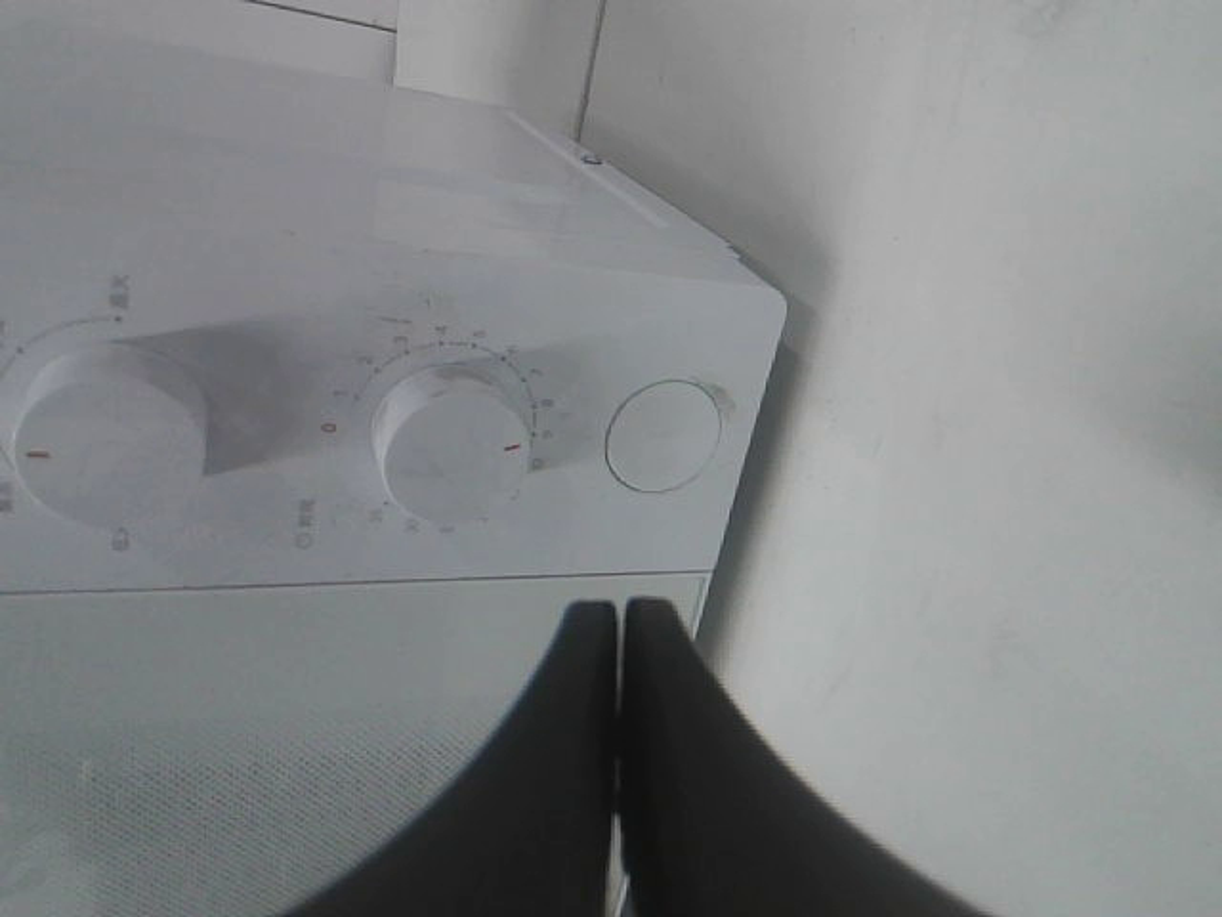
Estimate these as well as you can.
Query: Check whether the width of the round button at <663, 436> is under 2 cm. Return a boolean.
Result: False
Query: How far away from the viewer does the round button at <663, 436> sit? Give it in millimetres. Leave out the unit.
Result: 269
